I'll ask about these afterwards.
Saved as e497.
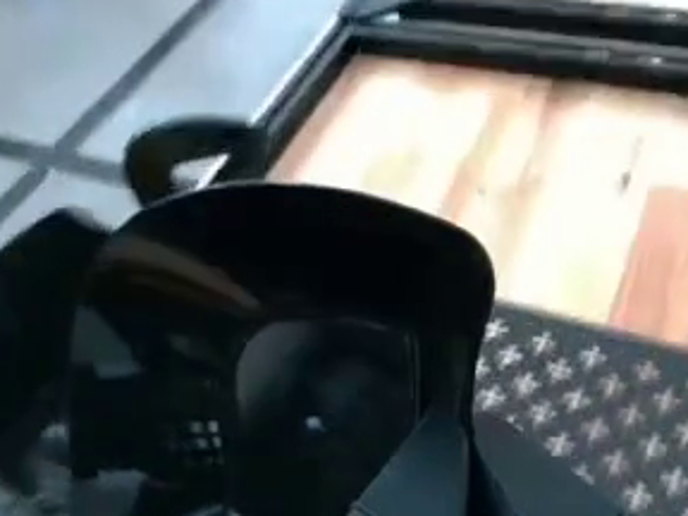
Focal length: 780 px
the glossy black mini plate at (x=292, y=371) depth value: 13.3 centimeters
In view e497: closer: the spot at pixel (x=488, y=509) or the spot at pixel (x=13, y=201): The spot at pixel (x=488, y=509)
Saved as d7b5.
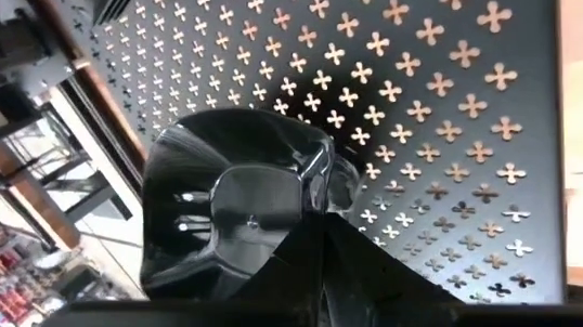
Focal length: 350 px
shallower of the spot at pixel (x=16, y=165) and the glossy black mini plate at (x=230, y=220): The glossy black mini plate at (x=230, y=220)
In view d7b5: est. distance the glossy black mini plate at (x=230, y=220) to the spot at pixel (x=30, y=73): 55.2 centimeters
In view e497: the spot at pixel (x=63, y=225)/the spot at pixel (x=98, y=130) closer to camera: The spot at pixel (x=63, y=225)
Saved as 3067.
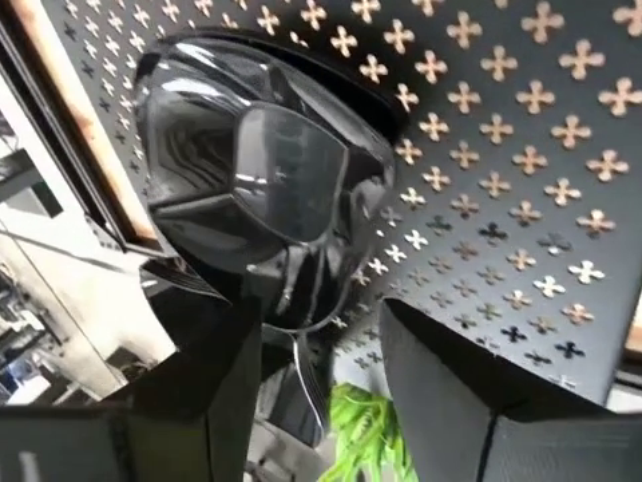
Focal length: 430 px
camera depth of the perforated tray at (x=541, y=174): 11.7 centimeters
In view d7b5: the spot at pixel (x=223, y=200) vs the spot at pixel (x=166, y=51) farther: The spot at pixel (x=166, y=51)
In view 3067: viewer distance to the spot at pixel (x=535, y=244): 13.0 centimeters
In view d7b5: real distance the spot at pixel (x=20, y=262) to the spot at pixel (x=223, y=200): 562.2 centimeters
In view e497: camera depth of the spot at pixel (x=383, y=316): 12.5 centimeters
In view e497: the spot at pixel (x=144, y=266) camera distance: 13.5 centimeters
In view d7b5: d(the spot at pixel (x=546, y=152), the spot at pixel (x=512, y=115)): 1.5 centimeters
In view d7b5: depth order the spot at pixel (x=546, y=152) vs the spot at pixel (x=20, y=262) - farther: The spot at pixel (x=20, y=262)
